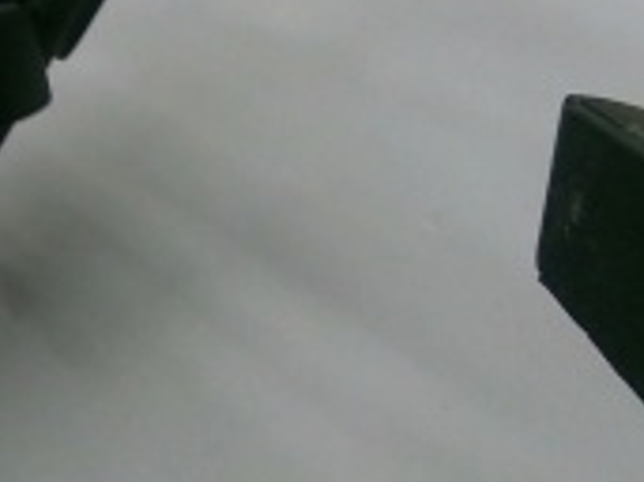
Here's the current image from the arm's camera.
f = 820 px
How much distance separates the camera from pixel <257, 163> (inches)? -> 11.4 inches
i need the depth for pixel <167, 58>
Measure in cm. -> 33.2 centimeters
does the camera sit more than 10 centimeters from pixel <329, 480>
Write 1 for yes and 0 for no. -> 1
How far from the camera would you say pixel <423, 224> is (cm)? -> 26.4 centimeters
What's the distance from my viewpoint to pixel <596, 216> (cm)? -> 10.2 centimeters
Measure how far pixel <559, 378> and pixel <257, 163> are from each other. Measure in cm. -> 12.1 centimeters
